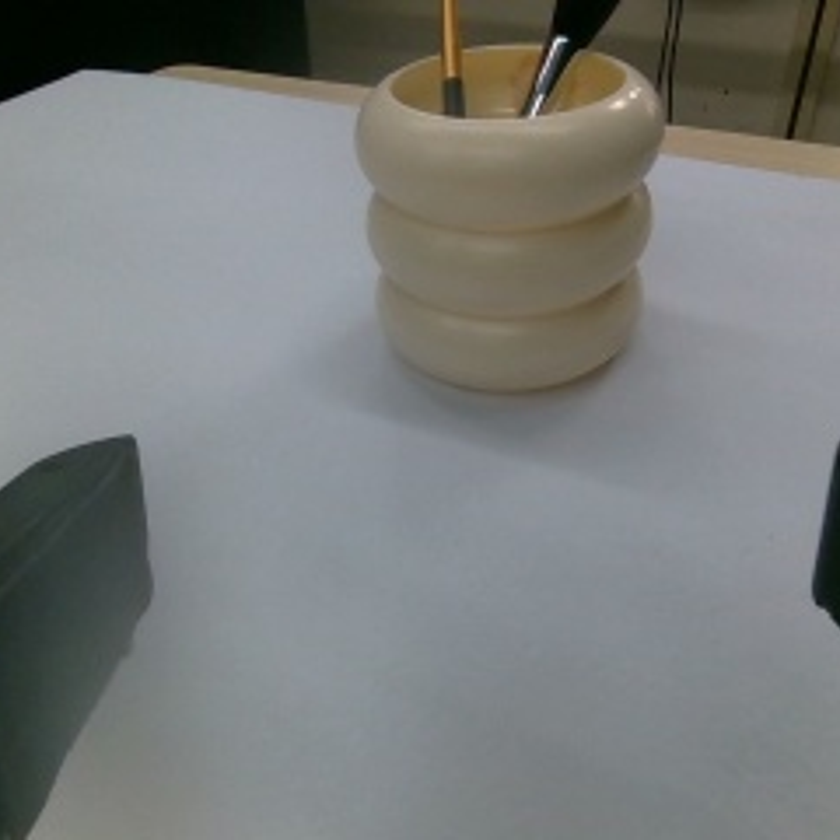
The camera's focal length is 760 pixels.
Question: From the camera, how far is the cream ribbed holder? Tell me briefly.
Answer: Its depth is about 0.227 m.

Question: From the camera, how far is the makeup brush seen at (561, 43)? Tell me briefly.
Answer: Its depth is about 0.265 m.

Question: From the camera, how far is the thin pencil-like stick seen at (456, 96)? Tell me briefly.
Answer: Its depth is about 0.268 m.

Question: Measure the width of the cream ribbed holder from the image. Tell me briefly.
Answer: Somewhere near 0.094 m.

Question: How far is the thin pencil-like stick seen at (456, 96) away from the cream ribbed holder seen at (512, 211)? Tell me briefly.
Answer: About 0.067 m, straight-line.

